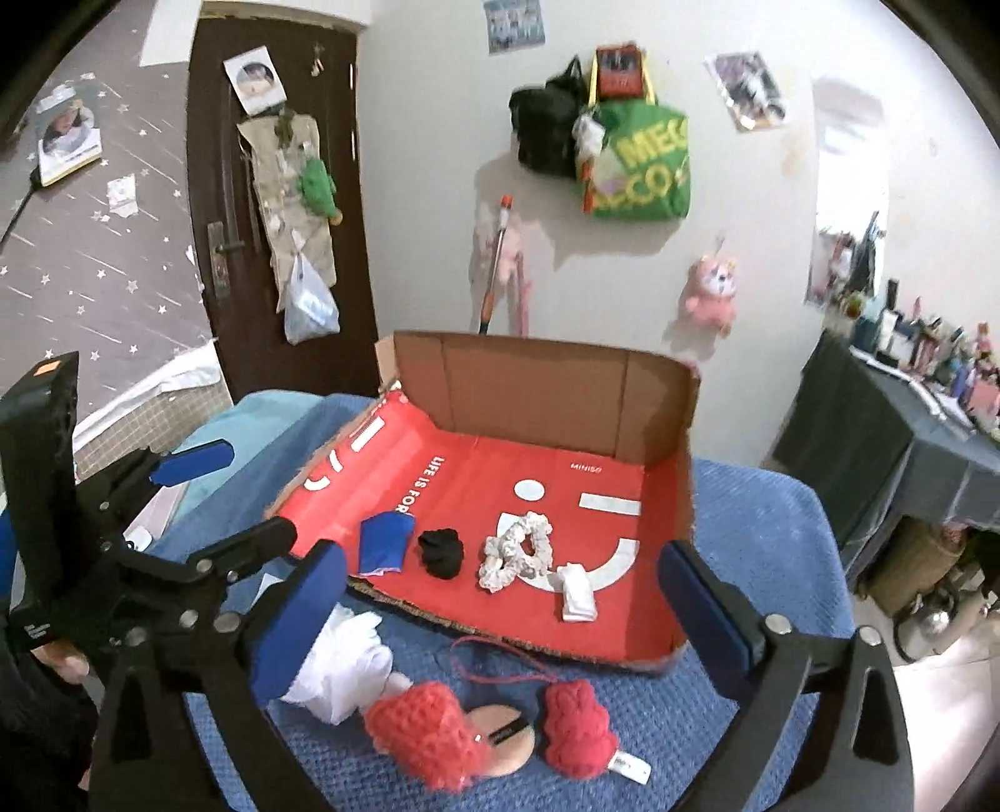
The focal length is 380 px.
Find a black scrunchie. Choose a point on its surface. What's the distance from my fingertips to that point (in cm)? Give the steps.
Where the fingertips would meet: at (504, 539), depth ≈ 12.9 cm
Black scrunchie: at (440, 551), depth ≈ 30.6 cm
Ahead = object depth − fingertip depth = 30.6 − 12.9 = 17.7 cm
Right of the fingertips ≈ -5.2 cm
Down from the fingertips ≈ 6.2 cm
Distance = √(ahead² + right² + down²) = √(17.7² + (-5.2)² + 6.2²) = 19.5 cm
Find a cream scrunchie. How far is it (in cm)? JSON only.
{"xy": [519, 550], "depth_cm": 31.0}
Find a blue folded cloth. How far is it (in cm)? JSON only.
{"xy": [384, 540], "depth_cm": 33.6}
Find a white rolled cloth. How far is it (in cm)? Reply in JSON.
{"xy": [575, 593], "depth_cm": 27.6}
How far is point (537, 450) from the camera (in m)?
0.462
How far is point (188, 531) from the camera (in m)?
0.348
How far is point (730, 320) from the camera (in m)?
1.016
